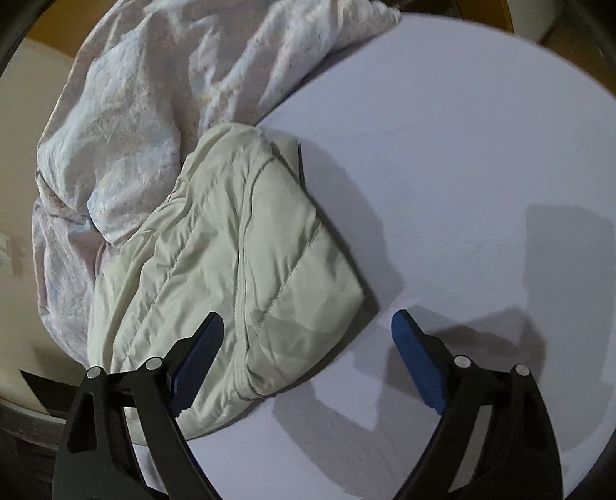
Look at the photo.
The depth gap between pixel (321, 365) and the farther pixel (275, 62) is eight centimetres.
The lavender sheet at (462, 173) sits eleven centimetres from the camera.
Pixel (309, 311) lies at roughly twelve centimetres from the camera.
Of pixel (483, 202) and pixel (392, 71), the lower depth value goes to pixel (483, 202).
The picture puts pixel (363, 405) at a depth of eleven centimetres.
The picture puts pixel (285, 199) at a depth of fifteen centimetres.
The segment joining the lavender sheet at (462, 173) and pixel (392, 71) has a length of fourteen centimetres.
